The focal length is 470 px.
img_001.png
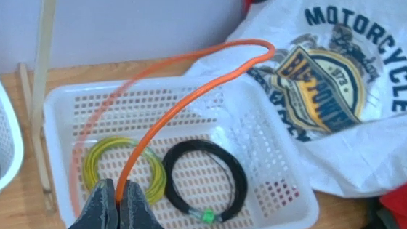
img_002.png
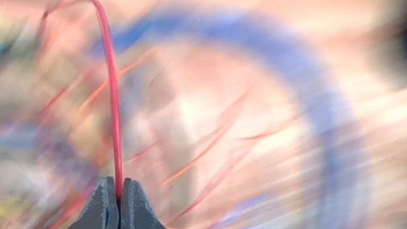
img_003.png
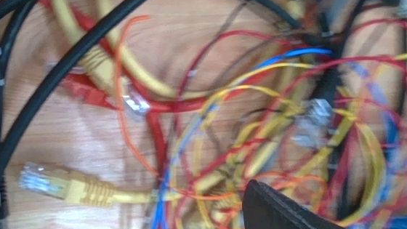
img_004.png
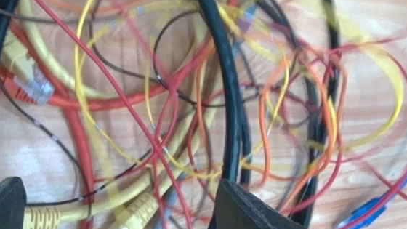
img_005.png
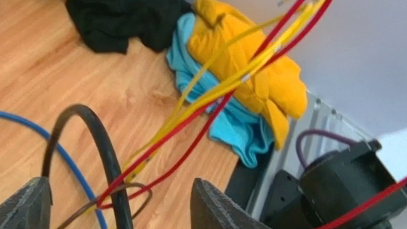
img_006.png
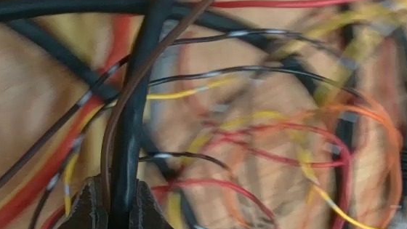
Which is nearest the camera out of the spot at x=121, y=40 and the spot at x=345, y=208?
spot at x=121, y=40

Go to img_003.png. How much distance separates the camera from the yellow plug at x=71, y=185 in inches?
8.2

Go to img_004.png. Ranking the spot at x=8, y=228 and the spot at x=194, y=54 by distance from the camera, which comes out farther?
spot at x=194, y=54

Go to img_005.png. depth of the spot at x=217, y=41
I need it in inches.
23.3

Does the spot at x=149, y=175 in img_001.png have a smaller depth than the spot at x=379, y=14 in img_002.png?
No

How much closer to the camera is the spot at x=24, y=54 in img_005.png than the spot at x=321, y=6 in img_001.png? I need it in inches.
9.3

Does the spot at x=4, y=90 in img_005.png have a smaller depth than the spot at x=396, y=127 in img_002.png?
Yes

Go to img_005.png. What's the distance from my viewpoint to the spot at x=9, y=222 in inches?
3.8

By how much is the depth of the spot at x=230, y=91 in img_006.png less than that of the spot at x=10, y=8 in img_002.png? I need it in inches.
5.5

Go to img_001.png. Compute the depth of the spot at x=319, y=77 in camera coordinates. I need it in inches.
29.3

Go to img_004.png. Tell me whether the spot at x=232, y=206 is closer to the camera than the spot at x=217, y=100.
Yes

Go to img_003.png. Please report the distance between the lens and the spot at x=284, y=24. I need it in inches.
10.7

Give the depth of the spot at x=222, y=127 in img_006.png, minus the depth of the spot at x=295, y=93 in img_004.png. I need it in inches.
-6.2

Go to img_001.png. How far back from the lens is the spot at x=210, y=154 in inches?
31.1

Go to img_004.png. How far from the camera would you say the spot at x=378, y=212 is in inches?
14.3

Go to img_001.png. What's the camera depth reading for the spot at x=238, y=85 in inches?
31.0

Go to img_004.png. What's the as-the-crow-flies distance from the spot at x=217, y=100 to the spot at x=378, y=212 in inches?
6.2

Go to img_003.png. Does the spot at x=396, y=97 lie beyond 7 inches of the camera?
Yes

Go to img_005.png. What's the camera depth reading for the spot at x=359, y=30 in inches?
27.7

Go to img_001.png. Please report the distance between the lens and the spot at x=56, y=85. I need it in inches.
30.7

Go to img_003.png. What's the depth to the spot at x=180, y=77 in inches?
9.7

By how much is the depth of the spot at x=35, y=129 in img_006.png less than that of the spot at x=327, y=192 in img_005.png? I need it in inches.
11.9

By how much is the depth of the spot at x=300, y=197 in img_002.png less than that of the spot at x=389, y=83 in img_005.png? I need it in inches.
10.9

